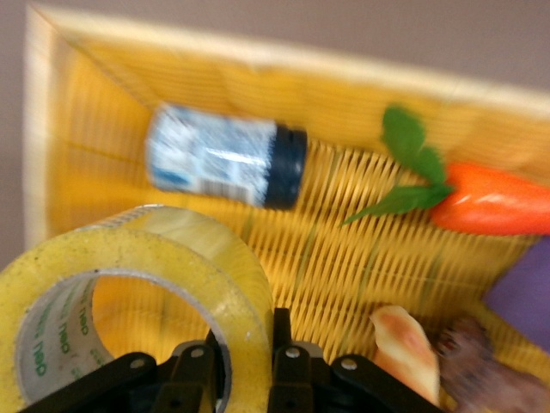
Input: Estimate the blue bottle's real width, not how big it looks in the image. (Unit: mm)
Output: Approximately 41 mm.
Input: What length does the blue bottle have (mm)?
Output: 80 mm or so.
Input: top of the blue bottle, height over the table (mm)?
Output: Its top is 55 mm up.
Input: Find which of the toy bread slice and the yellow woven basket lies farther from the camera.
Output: The farther one is the toy bread slice.
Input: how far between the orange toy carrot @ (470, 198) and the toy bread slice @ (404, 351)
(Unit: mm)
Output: It's about 104 mm.
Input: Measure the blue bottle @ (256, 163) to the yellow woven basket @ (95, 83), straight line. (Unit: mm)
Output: About 92 mm apart.
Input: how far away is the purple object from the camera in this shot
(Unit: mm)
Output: Somewhere near 204 mm.
